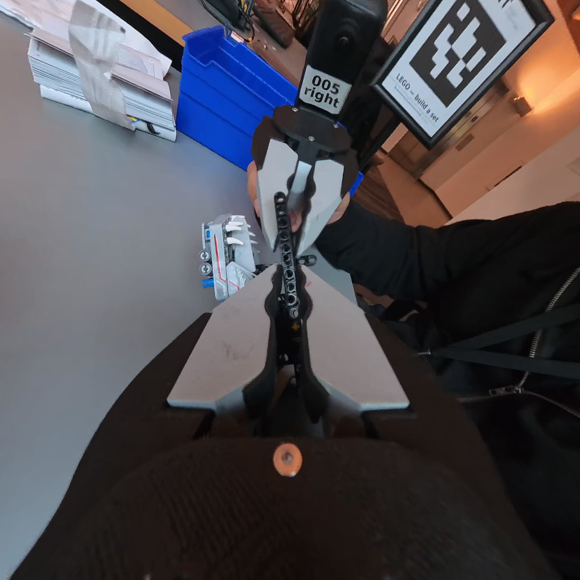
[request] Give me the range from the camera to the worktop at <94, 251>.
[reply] 0.193 m
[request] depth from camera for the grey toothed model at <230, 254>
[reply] 0.142 m
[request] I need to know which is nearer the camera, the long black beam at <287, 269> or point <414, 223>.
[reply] the long black beam at <287, 269>
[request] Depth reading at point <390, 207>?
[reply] 3.594 m
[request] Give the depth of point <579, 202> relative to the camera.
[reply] 0.315 m
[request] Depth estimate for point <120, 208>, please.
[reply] 0.228 m
